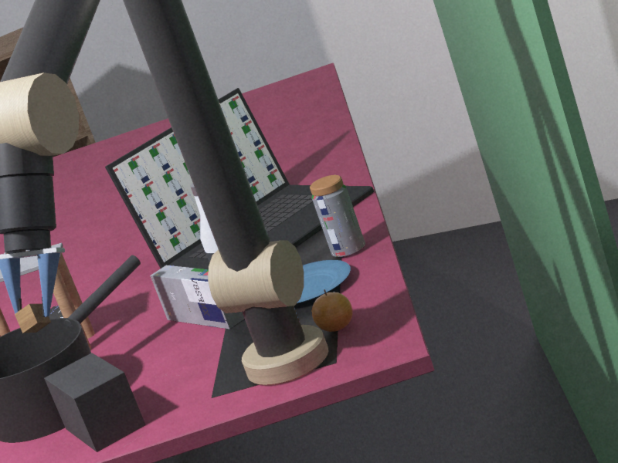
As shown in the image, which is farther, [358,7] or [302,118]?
[358,7]

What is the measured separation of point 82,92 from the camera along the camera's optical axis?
5431mm

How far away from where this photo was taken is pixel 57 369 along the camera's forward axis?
8.331 ft

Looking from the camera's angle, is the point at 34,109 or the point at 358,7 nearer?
the point at 34,109

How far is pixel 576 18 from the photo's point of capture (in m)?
4.866

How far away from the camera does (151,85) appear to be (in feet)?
17.550

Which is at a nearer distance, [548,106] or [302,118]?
[548,106]

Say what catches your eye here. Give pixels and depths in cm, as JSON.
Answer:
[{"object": "jar", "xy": [337, 216], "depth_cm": 280.6}, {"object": "pot", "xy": [25, 351], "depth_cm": 271.3}]

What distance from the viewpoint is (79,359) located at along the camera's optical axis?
8.444 ft

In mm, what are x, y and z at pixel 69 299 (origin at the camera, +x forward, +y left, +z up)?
(2793, 410, -116)

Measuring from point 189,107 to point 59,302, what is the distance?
2.001ft

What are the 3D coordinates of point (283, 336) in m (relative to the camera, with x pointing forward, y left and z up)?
(2.454, 0.039, -0.158)

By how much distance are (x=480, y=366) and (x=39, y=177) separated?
8.240 feet

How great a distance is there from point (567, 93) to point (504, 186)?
150.1 cm

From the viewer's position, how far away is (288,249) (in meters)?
2.443

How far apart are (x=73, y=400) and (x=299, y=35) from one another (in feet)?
9.390

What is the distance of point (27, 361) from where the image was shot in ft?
8.917

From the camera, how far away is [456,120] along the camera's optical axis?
511.1 centimetres
